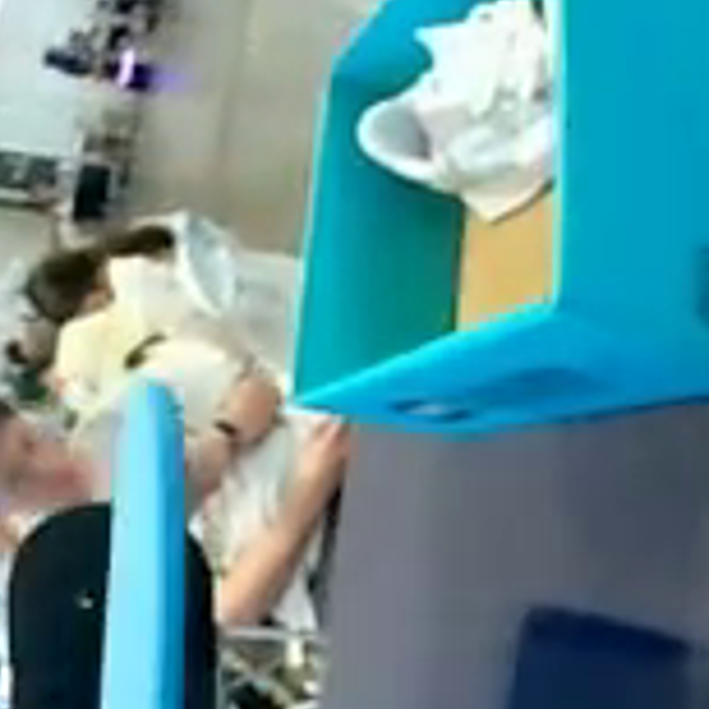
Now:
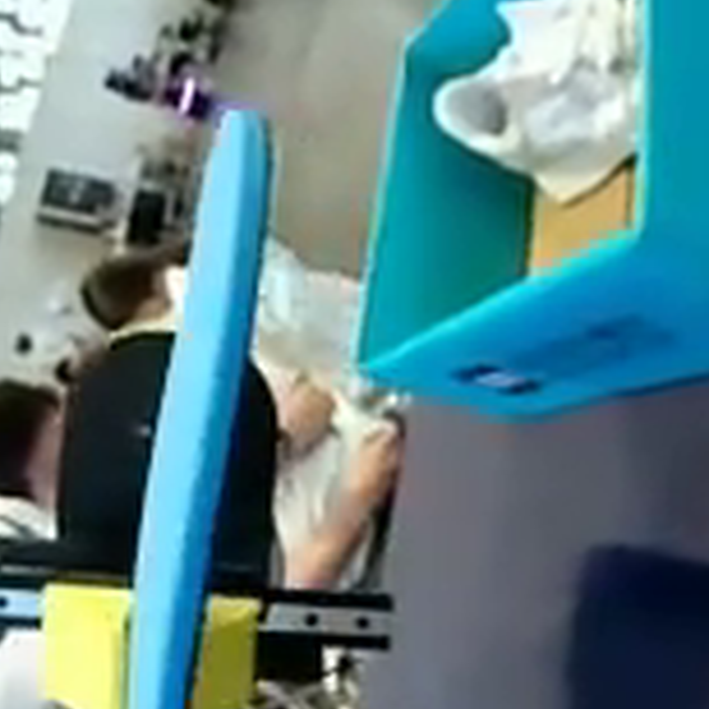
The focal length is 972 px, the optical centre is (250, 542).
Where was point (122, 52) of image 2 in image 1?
[59, 28]
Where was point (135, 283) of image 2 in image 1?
[80, 277]
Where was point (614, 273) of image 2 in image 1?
[536, 335]
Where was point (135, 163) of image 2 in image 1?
[78, 138]
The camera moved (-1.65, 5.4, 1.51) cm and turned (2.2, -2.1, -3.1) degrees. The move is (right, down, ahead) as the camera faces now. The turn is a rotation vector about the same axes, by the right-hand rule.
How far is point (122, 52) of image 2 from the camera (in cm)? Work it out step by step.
In image 1: (59, 28)
Lens distortion: too large to triangulate
Depth by eye ≈ 710.5 cm
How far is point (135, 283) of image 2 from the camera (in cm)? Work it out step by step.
In image 1: (80, 277)
Lens distortion: too large to triangulate
Depth by eye ≈ 225.6 cm
